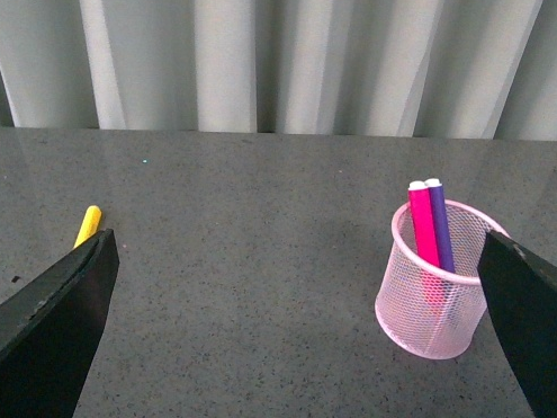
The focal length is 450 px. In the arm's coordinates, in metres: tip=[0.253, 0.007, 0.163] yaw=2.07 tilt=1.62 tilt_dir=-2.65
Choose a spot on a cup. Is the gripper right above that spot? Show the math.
Cup: at (433, 296)
Going straight down, the gripper lands: below the image
Offset right in the image: about 0.127 m
Offset up in the image: about 0.157 m
Image right, in the arm's axes = (cos(yaw), sin(yaw)) = (cos(2.07), sin(2.07)) = (-0.479, 0.878)
Image up, in the arm's axes = (-sin(yaw), cos(yaw)) = (-0.878, -0.479)
Move = offset right * image right + offset up * image up = 0.127 * (-0.479, 0.878) + 0.157 * (-0.878, -0.479) = (-0.199, 0.036) m
New position = tip + move = (0.253, 0.007) + (-0.199, 0.036) = (0.054, 0.043) m
Distance to move = sqrt((-0.199)^2 + 0.036^2) = 0.202 m
Lined up (within 0.02 m)? 0.202 >= 0.02, so no
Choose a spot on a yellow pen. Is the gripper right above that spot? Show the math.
Yellow pen: at (89, 223)
Going straight down, the gripper lands: below the image
Offset right in the image: about -0.169 m
Offset up in the image: about 0.296 m
Image right, in the arm's axes = (cos(yaw), sin(yaw)) = (cos(2.07), sin(2.07)) = (-0.479, 0.878)
Image up, in the arm's axes = (-sin(yaw), cos(yaw)) = (-0.878, -0.479)
Move = offset right * image right + offset up * image up = -0.169 * (-0.479, 0.878) + 0.296 * (-0.878, -0.479) = (-0.179, -0.290) m
New position = tip + move = (0.253, 0.007) + (-0.179, -0.290) = (0.074, -0.283) m
Distance to move = sqrt((-0.179)^2 + (-0.290)^2) = 0.341 m
Lined up (within 0.02 m)? 0.341 >= 0.02, so no
